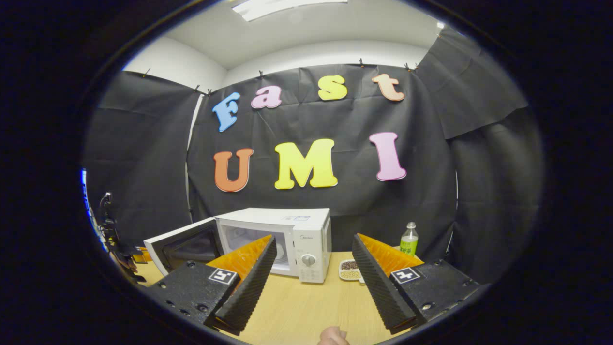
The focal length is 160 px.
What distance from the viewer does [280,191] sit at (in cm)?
86.6

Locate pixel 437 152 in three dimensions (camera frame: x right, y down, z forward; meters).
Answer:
(0.784, -0.146, 0.684)

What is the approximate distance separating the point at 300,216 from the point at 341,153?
47.1 centimetres

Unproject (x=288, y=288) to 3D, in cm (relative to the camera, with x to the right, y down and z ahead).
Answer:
(-6.2, 42.3, 36.5)

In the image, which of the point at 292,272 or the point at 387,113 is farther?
the point at 387,113

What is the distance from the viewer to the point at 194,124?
1.05m

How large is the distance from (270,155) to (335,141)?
39.2cm

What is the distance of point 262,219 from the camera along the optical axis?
509mm

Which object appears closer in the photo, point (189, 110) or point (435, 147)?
point (435, 147)

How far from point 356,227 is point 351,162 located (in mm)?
397

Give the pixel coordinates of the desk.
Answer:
[312, 308]

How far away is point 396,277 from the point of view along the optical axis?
0.06 meters

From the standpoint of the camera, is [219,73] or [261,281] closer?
[261,281]

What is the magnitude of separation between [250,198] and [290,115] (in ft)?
2.06

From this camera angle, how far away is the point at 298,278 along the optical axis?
0.43 metres

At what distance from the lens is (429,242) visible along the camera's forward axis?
0.63m

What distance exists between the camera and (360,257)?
0.11 m

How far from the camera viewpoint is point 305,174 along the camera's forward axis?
2.811ft
